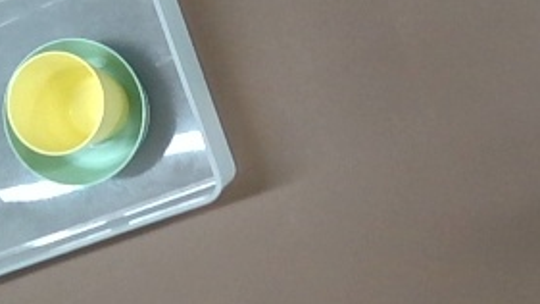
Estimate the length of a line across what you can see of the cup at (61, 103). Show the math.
True span ≈ 7.8 cm
Edges: (23, 142), (96, 69)
Apparent span = √((96 - 23)² + (142 - 69)²) = 103 px
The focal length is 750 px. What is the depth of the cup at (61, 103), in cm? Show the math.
Depth = focal length × true span / apparent span = 750 × 7.8 / 103 = 56.8 cm
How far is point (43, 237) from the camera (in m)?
0.654
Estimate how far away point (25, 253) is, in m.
0.656
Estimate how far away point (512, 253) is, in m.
0.616
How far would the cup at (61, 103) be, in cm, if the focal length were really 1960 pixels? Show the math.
Depth = focal length × true span / apparent span = 1960 × 7.8 / 103 = 148.4 cm
